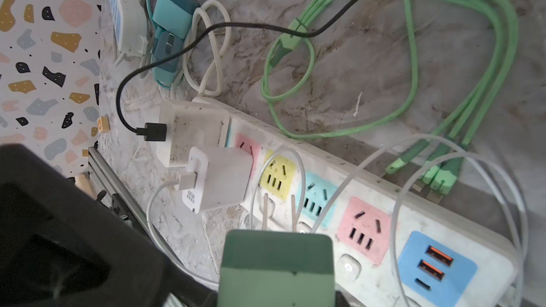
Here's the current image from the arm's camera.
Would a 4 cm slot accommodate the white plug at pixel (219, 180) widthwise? No
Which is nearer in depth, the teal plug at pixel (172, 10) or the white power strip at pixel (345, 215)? The white power strip sits closer.
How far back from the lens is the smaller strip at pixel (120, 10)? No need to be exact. The camera is 31 cm from the smaller strip at pixel (120, 10).
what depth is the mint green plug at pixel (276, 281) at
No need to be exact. Somewhere near 8 cm.
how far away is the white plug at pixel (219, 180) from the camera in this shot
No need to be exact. The depth is 20 cm.
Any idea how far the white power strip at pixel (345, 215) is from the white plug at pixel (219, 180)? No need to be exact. It comes to 10 cm.
